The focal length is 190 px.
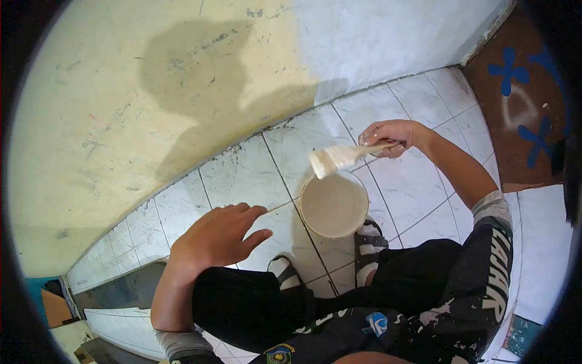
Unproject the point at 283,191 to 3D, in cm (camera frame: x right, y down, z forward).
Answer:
(-4.2, 3.6, 66.4)

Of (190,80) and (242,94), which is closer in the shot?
(190,80)

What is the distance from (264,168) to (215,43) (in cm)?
47.6

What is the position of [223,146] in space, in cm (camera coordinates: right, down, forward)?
(-27.6, -13.4, 67.2)

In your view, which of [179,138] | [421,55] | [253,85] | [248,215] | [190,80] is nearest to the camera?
[248,215]

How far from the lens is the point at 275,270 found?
1.930ft

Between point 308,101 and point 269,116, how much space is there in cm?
15.6

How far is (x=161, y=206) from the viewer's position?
2.313ft

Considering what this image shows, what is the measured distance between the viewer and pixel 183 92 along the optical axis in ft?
1.07

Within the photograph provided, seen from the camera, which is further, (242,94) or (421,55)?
(421,55)

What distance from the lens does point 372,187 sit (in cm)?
64.0

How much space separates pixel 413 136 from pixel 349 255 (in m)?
0.48

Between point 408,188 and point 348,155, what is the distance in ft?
1.56

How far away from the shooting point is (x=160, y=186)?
68.7 centimetres

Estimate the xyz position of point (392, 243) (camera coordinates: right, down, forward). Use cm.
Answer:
(36.8, 23.5, 60.6)

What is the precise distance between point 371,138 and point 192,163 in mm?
653

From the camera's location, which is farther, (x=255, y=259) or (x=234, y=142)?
(x=234, y=142)

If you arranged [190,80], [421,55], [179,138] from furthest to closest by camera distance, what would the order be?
[421,55], [179,138], [190,80]

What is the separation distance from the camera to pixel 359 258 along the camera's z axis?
567mm

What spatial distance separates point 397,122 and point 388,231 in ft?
1.48

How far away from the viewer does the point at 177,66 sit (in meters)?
0.25

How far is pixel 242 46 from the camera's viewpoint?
292mm

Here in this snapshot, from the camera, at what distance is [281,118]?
67.6 centimetres
